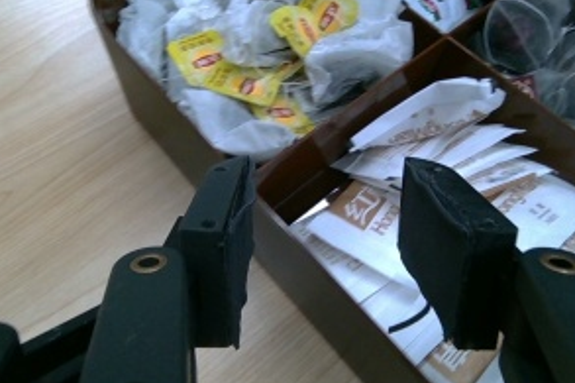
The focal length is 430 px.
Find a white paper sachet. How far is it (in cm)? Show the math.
Position in the image: (454, 105)
Opposite edges: (351, 141), (493, 88)
Size in the image = √((493 − 351)² + (141 − 88)²) = 152 px
Actual size ≈ 5.9 cm
Distance from the camera = focal length × actual size / size in the image = 430 × 5.9 / 152 = 16.7 cm
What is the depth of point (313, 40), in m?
0.203
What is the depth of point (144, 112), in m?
0.202
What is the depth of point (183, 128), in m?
0.162
